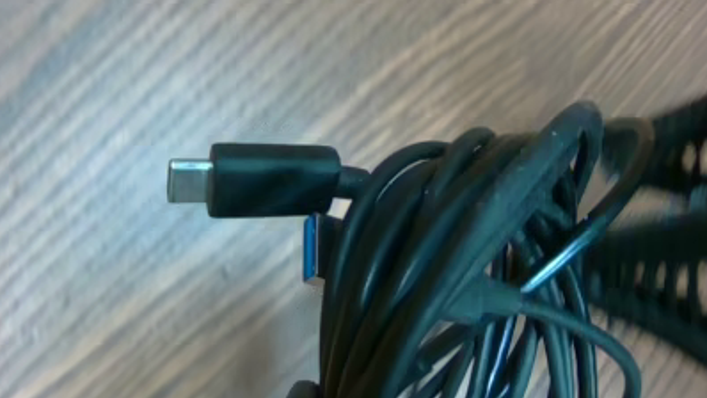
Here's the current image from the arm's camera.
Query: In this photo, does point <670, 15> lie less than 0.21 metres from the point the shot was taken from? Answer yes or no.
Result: no
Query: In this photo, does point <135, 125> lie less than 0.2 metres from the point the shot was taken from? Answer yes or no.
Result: no
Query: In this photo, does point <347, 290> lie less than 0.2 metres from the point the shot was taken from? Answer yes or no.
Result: yes
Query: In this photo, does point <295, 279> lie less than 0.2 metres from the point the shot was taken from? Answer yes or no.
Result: no
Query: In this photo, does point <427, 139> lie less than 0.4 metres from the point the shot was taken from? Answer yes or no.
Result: yes
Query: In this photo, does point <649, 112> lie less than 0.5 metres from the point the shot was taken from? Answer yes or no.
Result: yes
